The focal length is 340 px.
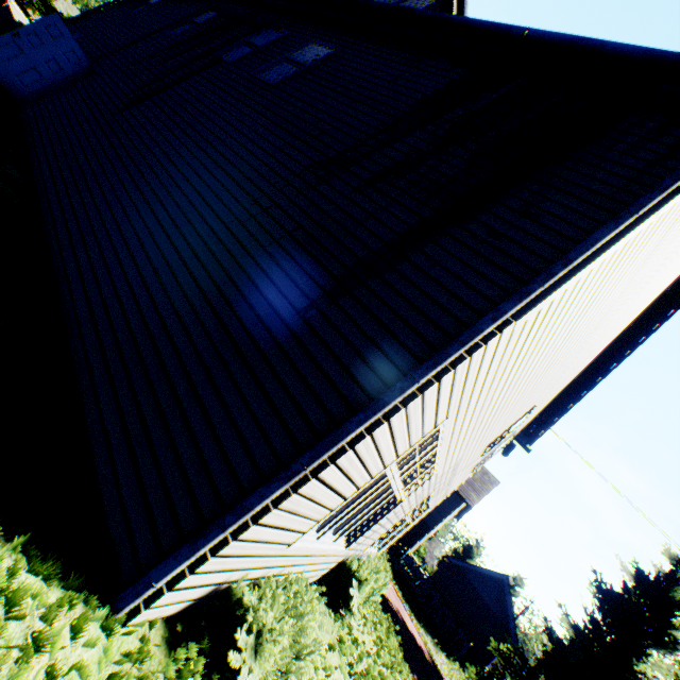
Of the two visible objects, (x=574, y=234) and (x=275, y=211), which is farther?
(x=275, y=211)

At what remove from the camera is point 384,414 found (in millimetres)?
2570

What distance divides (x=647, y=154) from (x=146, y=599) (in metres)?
5.79

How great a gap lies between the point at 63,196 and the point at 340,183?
4777mm

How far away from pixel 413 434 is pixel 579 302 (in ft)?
7.67

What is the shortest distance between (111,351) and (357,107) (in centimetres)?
479

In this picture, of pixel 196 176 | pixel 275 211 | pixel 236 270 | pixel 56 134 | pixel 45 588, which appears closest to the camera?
pixel 45 588

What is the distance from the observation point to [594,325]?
5.43m

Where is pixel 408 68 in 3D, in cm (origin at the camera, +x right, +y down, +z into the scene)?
(111, -440, 552)

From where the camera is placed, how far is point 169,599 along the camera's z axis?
2.34m

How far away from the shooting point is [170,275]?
13.0 feet

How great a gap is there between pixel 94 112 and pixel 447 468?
10576 millimetres

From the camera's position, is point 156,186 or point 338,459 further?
point 156,186

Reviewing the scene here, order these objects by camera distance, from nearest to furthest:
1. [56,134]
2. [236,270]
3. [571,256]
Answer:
1. [571,256]
2. [236,270]
3. [56,134]

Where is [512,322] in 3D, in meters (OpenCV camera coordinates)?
(1.40, -0.14, 2.76)

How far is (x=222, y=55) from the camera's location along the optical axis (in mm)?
7797

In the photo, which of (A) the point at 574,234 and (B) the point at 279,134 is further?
(B) the point at 279,134

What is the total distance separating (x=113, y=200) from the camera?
5.18 metres

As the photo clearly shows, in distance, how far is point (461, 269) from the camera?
3.15 metres

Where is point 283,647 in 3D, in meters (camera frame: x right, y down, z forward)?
(-0.51, 2.78, 3.08)

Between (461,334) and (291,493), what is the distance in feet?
5.72

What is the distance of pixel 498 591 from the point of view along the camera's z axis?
2331cm

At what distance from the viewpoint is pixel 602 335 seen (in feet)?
22.9
